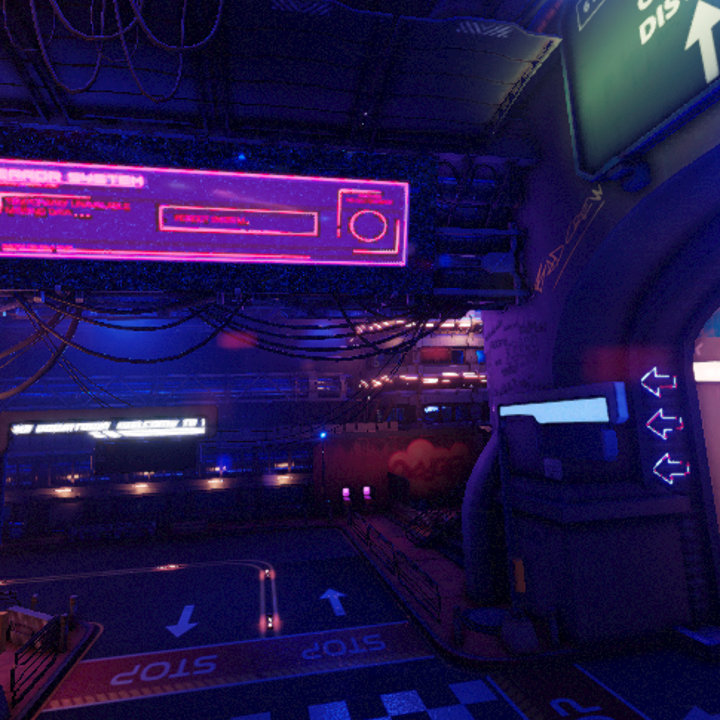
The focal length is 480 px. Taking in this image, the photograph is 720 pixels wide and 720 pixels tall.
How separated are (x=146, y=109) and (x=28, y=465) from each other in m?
29.8

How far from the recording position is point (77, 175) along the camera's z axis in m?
12.9

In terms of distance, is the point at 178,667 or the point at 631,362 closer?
the point at 178,667

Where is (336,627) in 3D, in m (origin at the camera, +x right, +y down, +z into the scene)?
(-0.83, 9.05, 16.41)

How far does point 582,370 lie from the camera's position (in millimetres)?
15794

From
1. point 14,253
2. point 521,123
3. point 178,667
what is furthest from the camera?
point 521,123

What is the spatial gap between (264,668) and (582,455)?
10610mm

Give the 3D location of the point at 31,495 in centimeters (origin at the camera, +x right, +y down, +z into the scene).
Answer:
(-2236, 912, 3211)

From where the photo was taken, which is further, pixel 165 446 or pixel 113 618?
pixel 113 618

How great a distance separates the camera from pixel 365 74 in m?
12.0

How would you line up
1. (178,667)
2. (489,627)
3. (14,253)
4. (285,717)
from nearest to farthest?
(285,717) → (14,253) → (178,667) → (489,627)

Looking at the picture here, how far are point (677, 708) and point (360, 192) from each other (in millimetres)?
15512

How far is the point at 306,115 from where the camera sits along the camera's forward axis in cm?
1370

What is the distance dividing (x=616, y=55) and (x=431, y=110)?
4792 millimetres

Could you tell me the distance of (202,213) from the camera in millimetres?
13783

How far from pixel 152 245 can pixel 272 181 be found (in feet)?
13.1

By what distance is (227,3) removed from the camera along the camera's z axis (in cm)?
997

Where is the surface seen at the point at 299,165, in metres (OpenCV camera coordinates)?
(-1.85, -5.89, 14.12)

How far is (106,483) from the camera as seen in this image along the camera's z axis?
34347mm

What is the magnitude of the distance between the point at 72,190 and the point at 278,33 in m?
7.12

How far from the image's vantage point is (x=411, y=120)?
14.3 metres

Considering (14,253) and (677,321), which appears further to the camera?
(677,321)

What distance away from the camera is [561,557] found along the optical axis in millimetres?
14679
